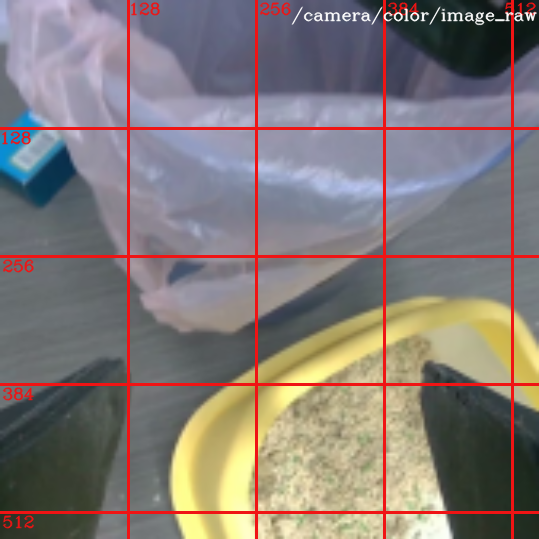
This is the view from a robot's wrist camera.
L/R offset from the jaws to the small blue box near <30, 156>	209 mm left
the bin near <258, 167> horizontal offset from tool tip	5 mm left
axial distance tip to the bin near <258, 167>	73 mm
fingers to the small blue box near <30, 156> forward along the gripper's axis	289 mm
